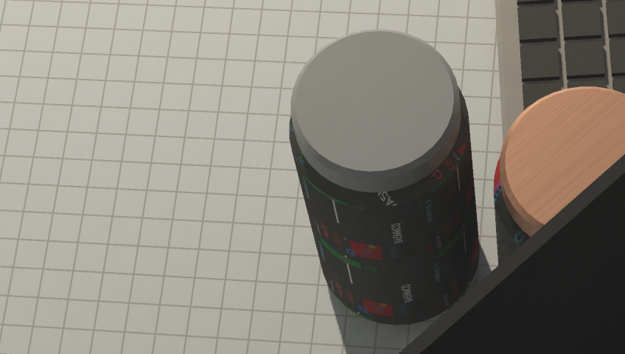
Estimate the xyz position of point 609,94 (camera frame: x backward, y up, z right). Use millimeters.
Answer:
(-750, 30, 107)

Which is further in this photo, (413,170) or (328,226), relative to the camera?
(328,226)

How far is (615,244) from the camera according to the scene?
0.677 metres

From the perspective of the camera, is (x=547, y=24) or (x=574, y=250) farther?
(x=547, y=24)

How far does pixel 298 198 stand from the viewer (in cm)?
88.6

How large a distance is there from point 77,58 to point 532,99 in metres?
0.206

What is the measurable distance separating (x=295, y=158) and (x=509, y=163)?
79mm

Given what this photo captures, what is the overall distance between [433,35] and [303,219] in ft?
0.342

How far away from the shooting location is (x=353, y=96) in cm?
74.6

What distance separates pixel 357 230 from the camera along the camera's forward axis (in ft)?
2.525

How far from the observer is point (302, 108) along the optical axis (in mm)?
746

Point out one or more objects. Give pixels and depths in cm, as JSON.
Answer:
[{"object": "jar", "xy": [387, 175], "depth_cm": 73.2}]

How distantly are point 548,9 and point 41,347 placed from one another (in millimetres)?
260

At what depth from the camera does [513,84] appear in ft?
2.898

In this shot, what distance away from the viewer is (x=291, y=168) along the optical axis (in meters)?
0.893

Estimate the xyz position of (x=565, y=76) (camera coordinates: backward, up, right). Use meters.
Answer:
(-0.882, 0.043, 0.108)

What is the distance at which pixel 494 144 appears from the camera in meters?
0.887

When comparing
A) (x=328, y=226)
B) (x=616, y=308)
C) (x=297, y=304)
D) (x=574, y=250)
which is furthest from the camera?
(x=297, y=304)
